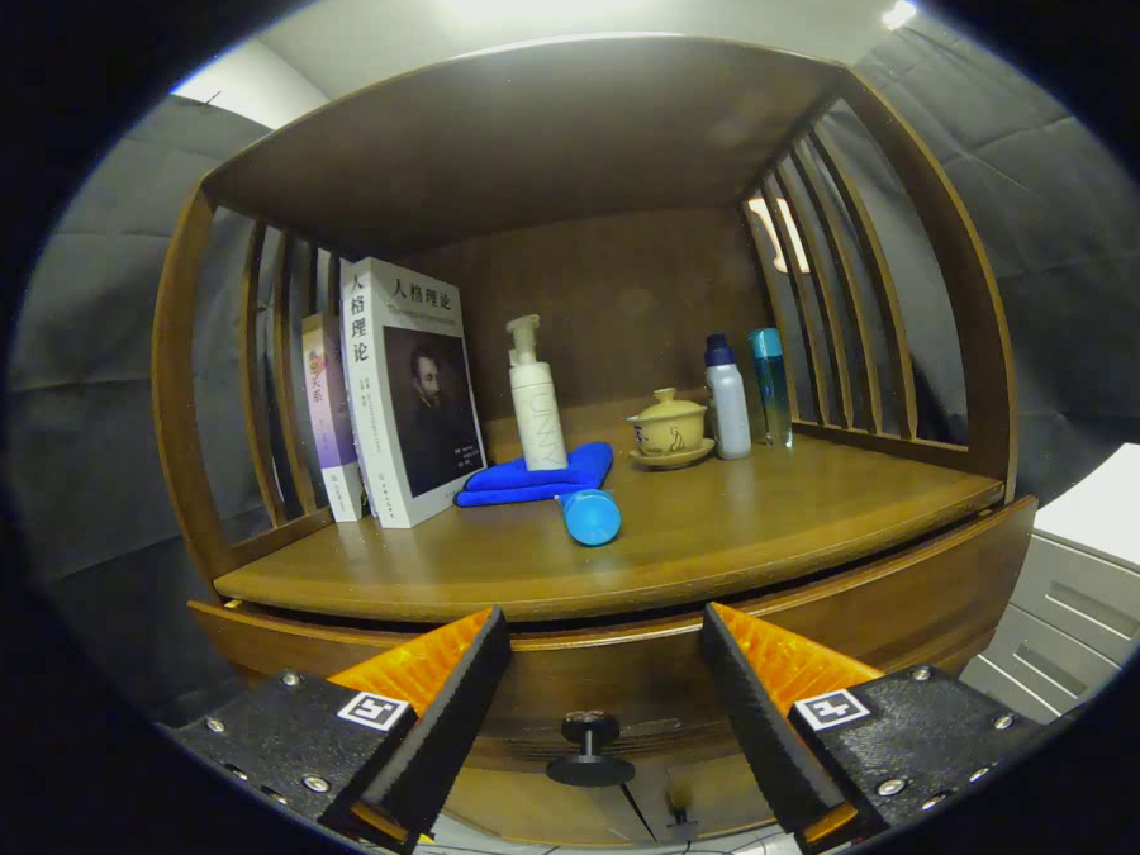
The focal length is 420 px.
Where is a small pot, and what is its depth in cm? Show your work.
Pixel: (669, 424)
Opposite edges: (633, 426), (703, 415)
Apparent size = √((703 - 633)² + (426 - 415)²) = 71 px
Physical size ≈ 6.6 cm
Depth = focal length × physical size / apparent size = 420 × 6.6 / 71 = 39.0 cm
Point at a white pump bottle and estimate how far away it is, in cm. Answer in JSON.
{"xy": [527, 371], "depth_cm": 39.0}
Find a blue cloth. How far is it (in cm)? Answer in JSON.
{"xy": [499, 485], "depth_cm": 35.7}
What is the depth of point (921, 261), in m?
0.745
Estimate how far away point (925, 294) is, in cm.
76.3
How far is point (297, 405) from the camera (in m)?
0.312
